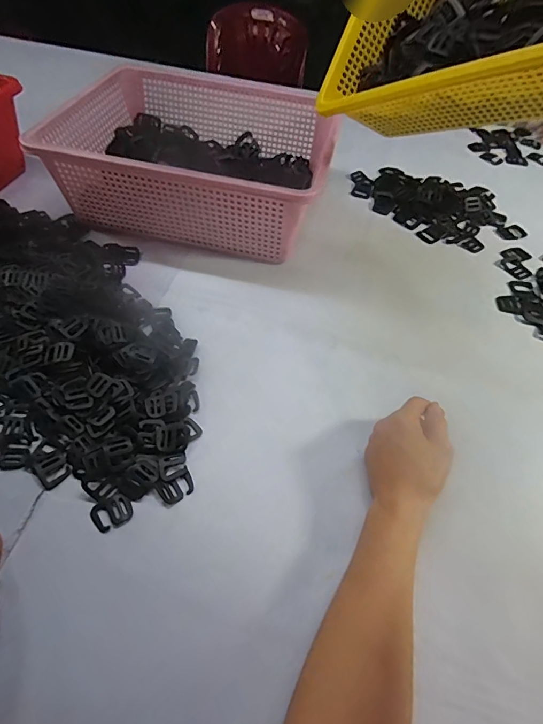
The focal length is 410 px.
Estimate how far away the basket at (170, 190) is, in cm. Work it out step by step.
Edges: (23, 134), (318, 195)
True size: about 46.0 cm
Size in the image = sqrt((318 - 23)^2 + (195 - 134)^2) = 301 px
Depth = focal length * true size / size in the image = 410 * 46.0 / 301 = 62.7 cm
